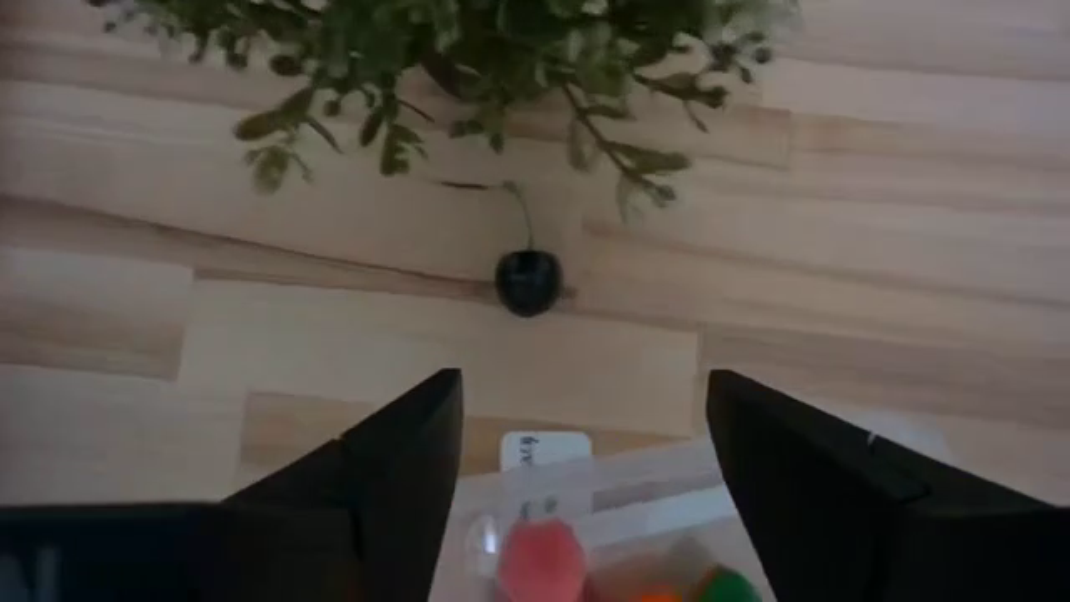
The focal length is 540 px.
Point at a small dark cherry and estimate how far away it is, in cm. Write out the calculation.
Position in the image: (529, 280)
Edge pixels: (495, 283), (562, 283)
Apparent size = 562 − 495 = 67 px
True size ≈ 2.5 cm
Depth = focal length × true size ÷ apparent size = 540 × 2.5 ÷ 67 = 20.1 cm
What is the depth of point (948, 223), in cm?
22.3
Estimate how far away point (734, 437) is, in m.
0.094
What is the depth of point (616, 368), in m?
0.217
